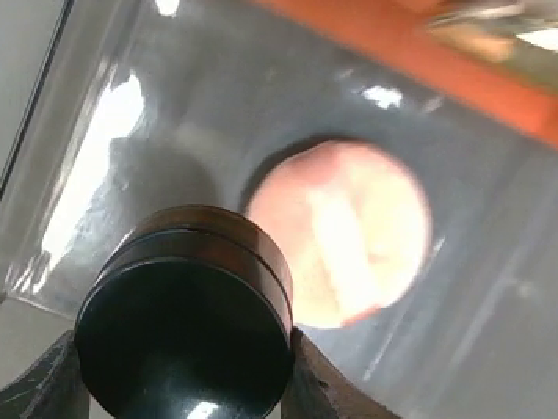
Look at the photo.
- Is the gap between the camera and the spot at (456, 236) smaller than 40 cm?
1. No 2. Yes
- 2
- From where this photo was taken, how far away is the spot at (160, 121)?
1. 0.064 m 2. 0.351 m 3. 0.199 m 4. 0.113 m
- 3
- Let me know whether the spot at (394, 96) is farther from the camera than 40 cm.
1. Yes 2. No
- 2
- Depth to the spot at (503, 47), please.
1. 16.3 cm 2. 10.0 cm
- 2
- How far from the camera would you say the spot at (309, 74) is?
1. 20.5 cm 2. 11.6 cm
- 1
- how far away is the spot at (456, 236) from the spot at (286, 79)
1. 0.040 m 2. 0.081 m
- 2
